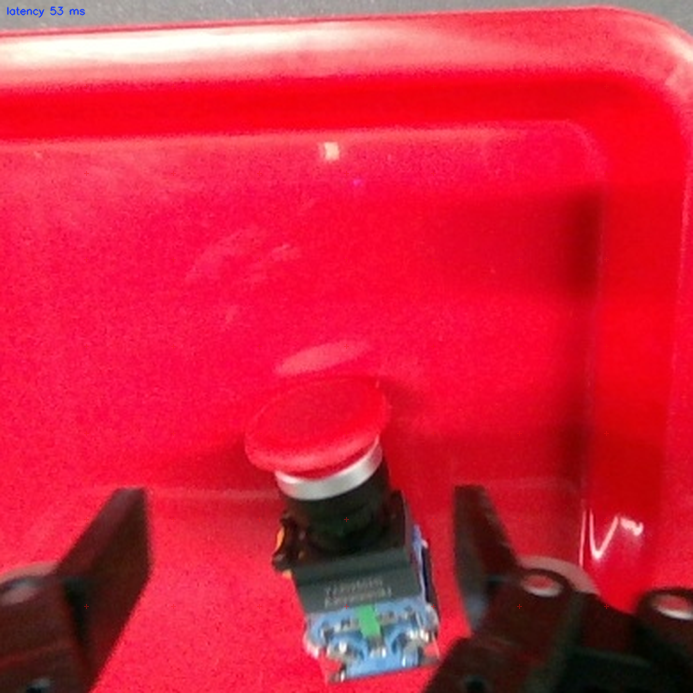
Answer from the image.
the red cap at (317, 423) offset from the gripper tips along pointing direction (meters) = 0.015
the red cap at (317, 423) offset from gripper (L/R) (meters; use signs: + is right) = 0.003
